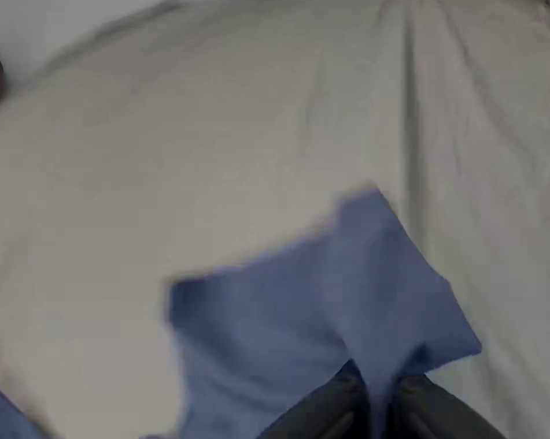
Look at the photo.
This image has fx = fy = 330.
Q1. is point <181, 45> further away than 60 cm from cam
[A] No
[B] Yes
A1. [A]

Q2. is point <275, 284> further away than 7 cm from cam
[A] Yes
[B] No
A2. [A]

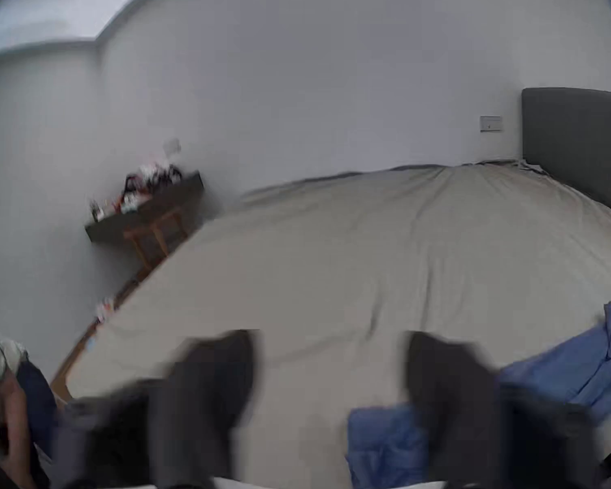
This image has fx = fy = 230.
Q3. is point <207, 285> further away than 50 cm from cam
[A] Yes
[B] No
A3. [A]

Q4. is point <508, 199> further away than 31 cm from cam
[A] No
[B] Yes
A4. [B]

